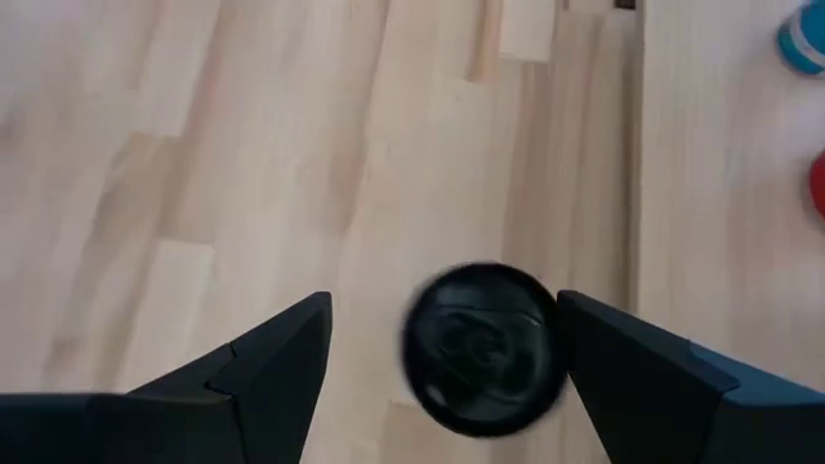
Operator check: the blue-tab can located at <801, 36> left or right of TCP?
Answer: right
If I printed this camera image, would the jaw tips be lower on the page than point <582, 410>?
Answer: no
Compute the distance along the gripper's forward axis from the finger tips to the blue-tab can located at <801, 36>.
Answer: approximately 0.195 meters
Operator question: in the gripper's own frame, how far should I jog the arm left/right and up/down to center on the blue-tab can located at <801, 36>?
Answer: right 0.238 meters, up 0.081 meters
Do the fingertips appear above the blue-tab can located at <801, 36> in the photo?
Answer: no
